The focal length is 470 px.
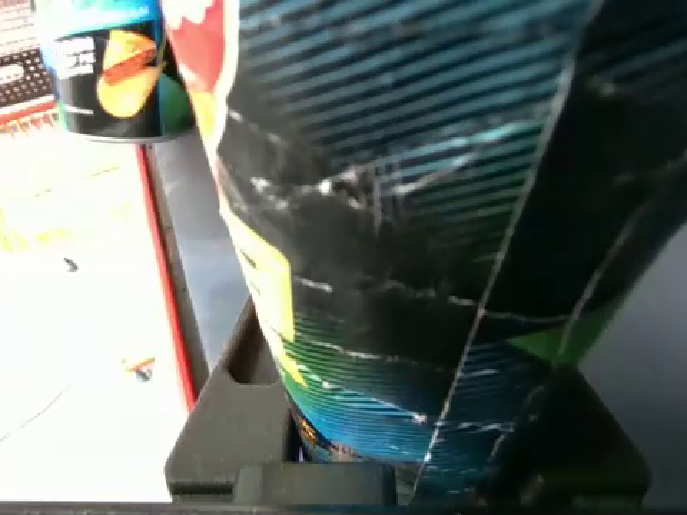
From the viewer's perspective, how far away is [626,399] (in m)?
0.23

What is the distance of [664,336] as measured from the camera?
0.840 feet

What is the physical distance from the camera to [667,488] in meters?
0.20

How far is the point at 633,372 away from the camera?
241 millimetres

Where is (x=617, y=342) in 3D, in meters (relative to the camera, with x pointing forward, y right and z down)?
(0.255, 0.151, 0.047)

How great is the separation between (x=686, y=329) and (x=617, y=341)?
4.1 centimetres

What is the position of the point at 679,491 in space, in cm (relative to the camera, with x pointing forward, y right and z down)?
(20.1, 14.6, 10.2)

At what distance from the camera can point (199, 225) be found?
32.1 cm

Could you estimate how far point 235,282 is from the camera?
28.5 centimetres

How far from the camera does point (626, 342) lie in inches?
10.02

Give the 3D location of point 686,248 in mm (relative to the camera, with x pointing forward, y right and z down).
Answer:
(298, 222, -6)

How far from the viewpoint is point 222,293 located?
0.28 m

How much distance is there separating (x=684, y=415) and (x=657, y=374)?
0.02 metres

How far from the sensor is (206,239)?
1.024 feet

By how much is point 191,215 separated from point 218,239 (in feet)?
0.11
